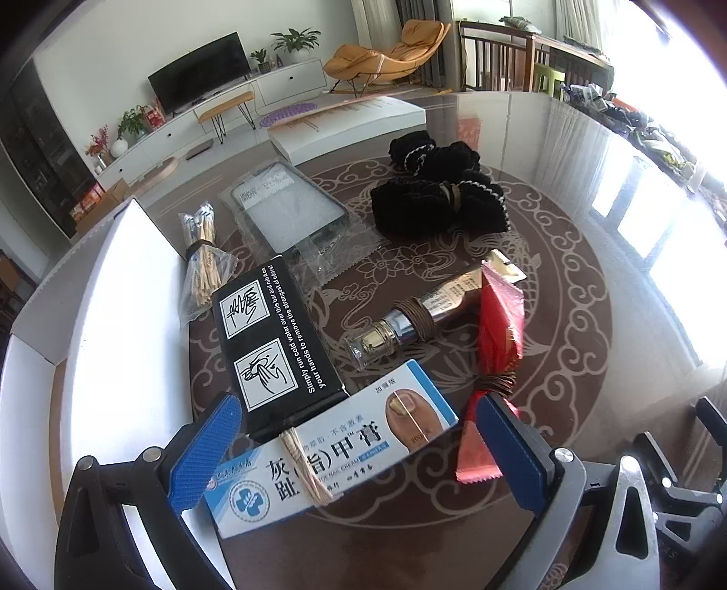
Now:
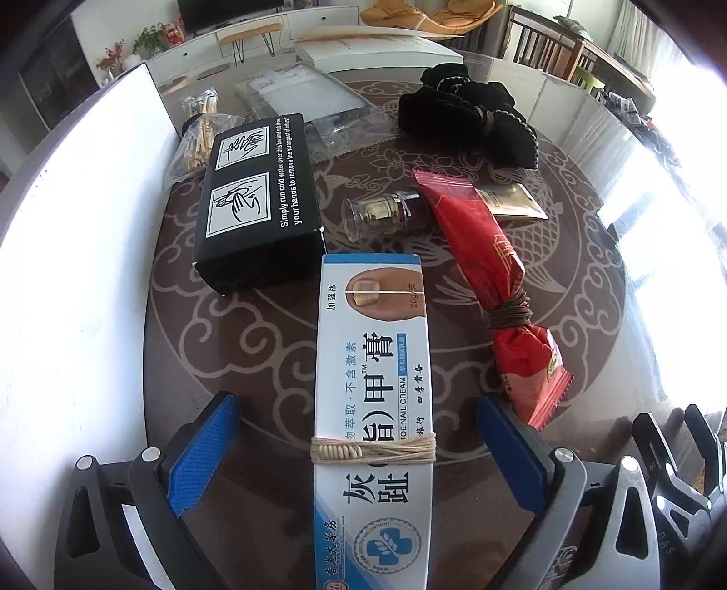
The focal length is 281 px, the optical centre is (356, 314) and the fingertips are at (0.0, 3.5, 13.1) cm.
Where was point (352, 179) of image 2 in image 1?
[343, 291]
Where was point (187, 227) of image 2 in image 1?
[213, 352]
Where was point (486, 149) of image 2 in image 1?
[460, 223]
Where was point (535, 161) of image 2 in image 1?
[506, 225]
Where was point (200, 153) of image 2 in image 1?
[205, 290]
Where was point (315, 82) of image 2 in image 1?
[292, 188]
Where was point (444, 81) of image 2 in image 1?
[409, 156]
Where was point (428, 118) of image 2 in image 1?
[400, 215]
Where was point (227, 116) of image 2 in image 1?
[222, 253]
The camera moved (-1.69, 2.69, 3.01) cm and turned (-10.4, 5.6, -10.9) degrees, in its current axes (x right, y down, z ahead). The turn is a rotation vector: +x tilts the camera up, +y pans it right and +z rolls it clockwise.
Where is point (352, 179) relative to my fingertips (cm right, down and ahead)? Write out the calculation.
Same point in image 1: (343, 291)
Lens distortion: too large to triangulate
Estimated depth ≈ 14.6 cm
Right of the camera ≈ -0.2 cm
Down from the camera ≈ -7.7 cm
From the fingertips = (right, down, depth) − fingertips = (-0.2, -7.7, 14.6) − (0.0, 3.5, 13.1) = (-0.2, -11.2, 1.5) cm
Would the fingertips close on that exact spot? no
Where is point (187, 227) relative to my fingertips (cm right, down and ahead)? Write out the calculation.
Same point in image 1: (213, 352)
Lens distortion: too large to triangulate
Estimated depth ≈ 13.6 cm
Right of the camera ≈ -9.8 cm
Down from the camera ≈ -5.1 cm
From the fingertips = (right, down, depth) − fingertips = (-9.8, -5.1, 13.6) − (0.0, 3.5, 13.1) = (-9.8, -8.6, 0.5) cm
Would the fingertips close on that exact spot? no
